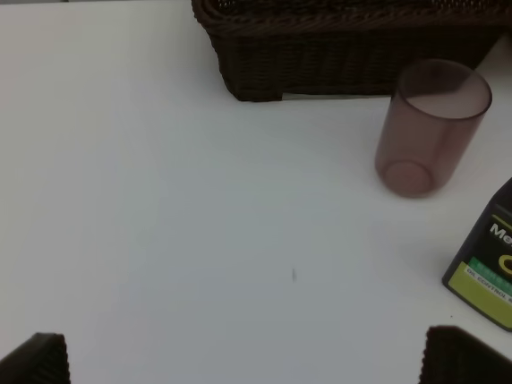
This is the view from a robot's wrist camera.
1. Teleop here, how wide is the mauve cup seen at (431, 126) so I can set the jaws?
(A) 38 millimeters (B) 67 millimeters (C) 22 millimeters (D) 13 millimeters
(B) 67 millimeters
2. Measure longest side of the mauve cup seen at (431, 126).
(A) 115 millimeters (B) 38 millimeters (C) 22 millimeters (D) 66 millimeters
(A) 115 millimeters
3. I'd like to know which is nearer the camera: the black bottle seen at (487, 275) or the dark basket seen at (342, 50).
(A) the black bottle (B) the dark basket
(A) the black bottle
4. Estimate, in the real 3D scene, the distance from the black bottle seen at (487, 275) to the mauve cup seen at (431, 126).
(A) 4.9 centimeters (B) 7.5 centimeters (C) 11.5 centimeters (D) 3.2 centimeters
(C) 11.5 centimeters
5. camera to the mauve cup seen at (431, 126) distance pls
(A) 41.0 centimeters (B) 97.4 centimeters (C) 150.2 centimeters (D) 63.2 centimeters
(A) 41.0 centimeters
